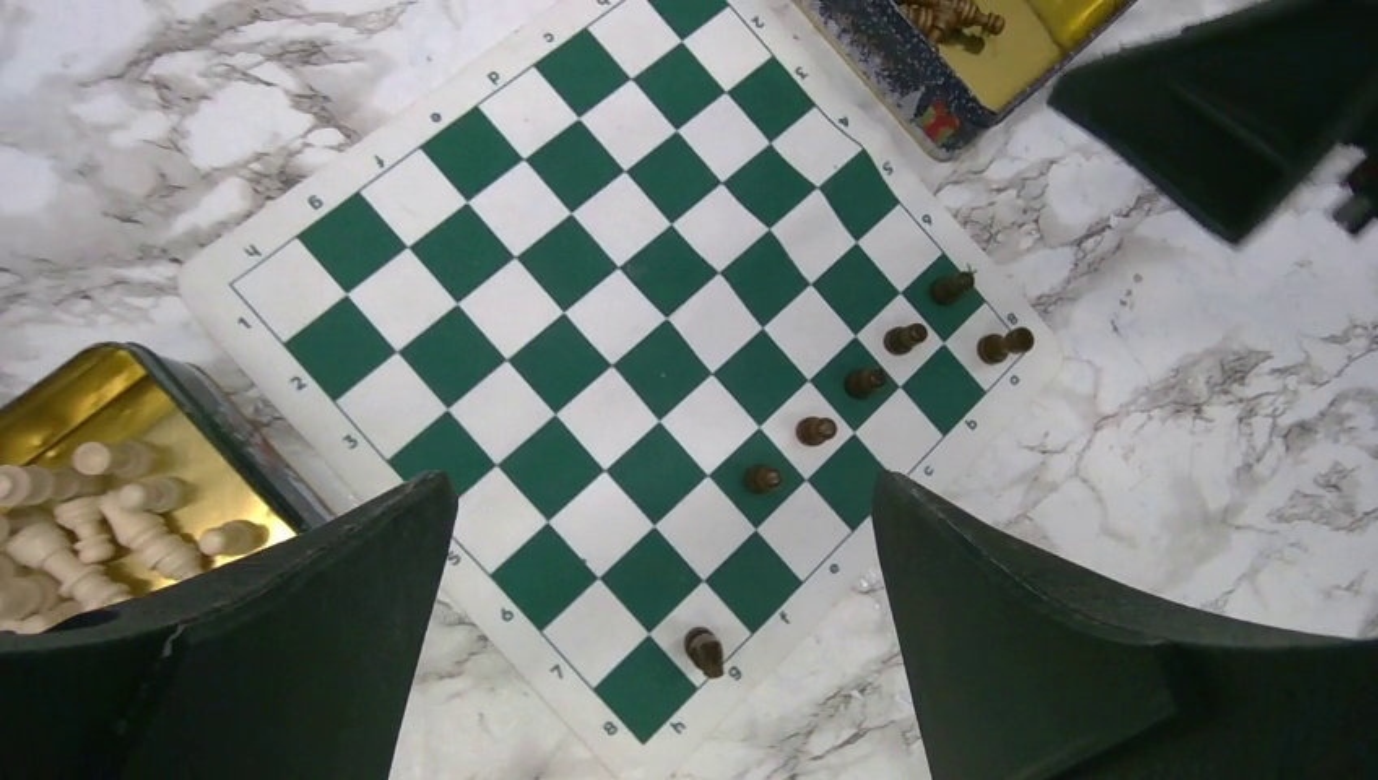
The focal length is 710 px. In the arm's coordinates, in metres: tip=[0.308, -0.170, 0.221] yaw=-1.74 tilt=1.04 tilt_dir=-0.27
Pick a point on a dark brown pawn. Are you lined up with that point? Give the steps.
Dark brown pawn: pixel (905, 337)
Going straight down, the gripper lands at: (608, 502)
Error right in the picture ≈ 0.151 m
Error up in the picture ≈ 0.084 m
Picture right, in the arm's axes = (cos(yaw), sin(yaw)) = (cos(-1.74), sin(-1.74)) = (-0.168, -0.986)
Picture up, in the arm's axes = (-sin(yaw), cos(yaw)) = (0.986, -0.168)
Move = error right · picture right + error up · picture up = 0.151 · (-0.168, -0.986) + 0.084 · (0.986, -0.168) = (0.057, -0.163) m
Goal = tip + move = (0.308, -0.170) + (0.057, -0.163) = (0.365, -0.333) m
Length of the move = √(0.057² + (-0.163)²) = 0.173 m
Lined up (within 0.02 m)? 0.173 ≥ 0.02, so no
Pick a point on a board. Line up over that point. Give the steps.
Board: pixel (553, 304)
Going straight down, the gripper lands at: (608, 502)
Error right in the picture ≈ -0.030 m
Error up in the picture ≈ 0.098 m
Picture right, in the arm's axes = (cos(yaw), sin(yaw)) = (cos(-1.74), sin(-1.74)) = (-0.168, -0.986)
Picture up, in the arm's axes = (-sin(yaw), cos(yaw)) = (0.986, -0.168)
Move = error right · picture right + error up · picture up = -0.030 · (-0.168, -0.986) + 0.098 · (0.986, -0.168) = (0.102, 0.013) m
Goal = tip + move = (0.308, -0.170) + (0.102, 0.013) = (0.410, -0.157) m
Length of the move = √(0.102² + 0.013²) = 0.103 m
Lined up already (within 0.02 m)? 0.103 ≥ 0.02, so no
